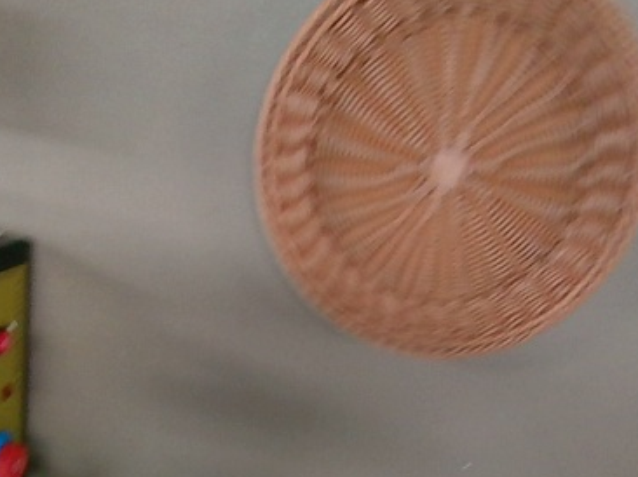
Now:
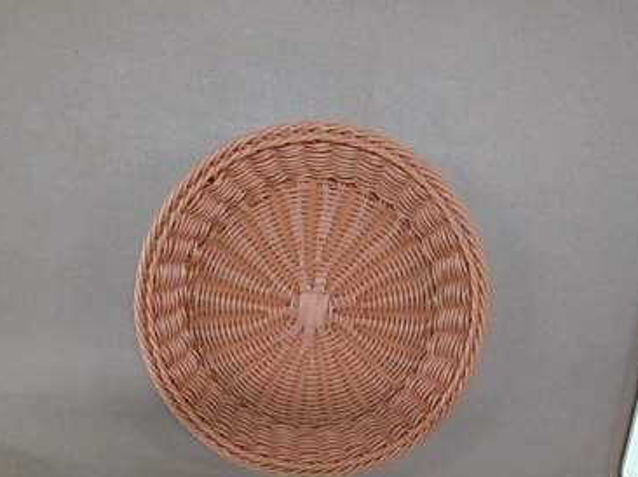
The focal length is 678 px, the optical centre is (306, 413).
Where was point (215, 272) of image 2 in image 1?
[348, 111]
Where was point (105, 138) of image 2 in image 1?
out of view
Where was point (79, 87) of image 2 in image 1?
out of view
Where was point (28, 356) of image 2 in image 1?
[135, 178]
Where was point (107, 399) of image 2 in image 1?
[209, 238]
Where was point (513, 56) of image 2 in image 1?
out of view
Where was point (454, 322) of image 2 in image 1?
[602, 209]
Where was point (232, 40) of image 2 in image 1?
out of view
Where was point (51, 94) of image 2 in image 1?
out of view
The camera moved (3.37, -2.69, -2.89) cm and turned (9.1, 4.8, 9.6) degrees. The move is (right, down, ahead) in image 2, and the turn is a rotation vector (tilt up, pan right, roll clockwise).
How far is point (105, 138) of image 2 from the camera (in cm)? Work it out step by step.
Same point in image 1: out of view, so can't triangulate
Depth ~ 58.1 cm
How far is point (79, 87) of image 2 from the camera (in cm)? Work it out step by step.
Same point in image 1: out of view, so can't triangulate
Depth ~ 57.1 cm
